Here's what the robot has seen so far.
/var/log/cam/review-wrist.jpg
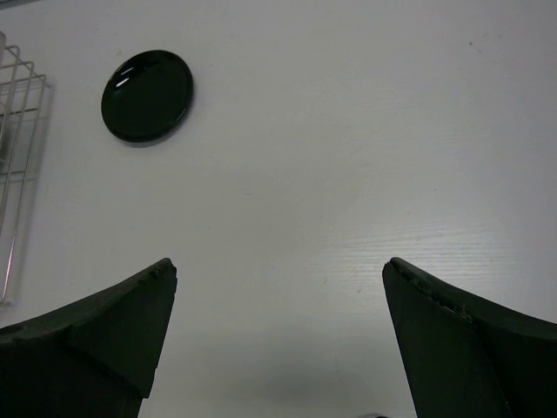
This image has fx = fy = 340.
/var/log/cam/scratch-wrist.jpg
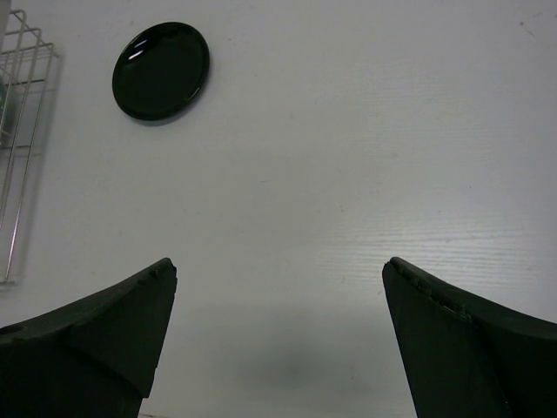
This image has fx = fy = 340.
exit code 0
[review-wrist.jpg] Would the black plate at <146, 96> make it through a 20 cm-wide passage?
yes
